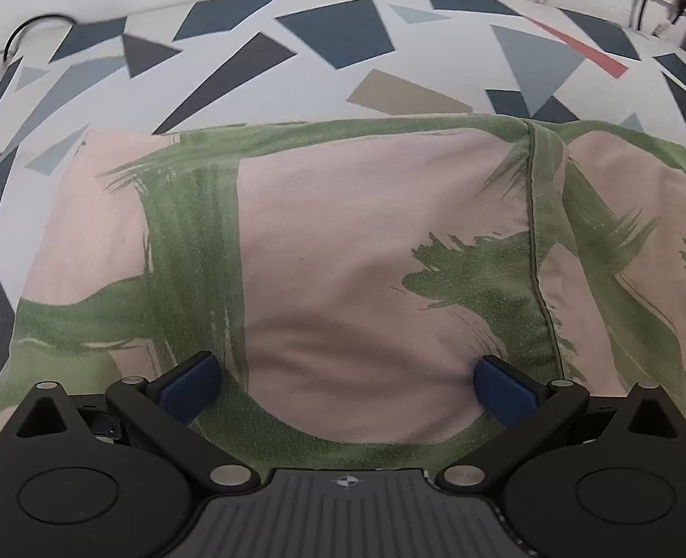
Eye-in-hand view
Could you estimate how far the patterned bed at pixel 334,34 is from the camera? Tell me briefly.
About 305 millimeters from the camera.
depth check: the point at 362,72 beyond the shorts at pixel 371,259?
Yes.
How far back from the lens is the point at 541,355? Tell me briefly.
Maybe 149 millimeters.
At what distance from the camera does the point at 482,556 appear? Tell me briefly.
Estimated at 43 millimeters.
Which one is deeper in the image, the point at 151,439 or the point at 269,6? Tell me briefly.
Looks like the point at 269,6.
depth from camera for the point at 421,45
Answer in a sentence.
It's 294 millimeters away.
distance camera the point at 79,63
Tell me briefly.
About 319 millimeters from the camera.
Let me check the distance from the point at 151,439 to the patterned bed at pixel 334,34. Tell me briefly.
Approximately 341 millimeters.
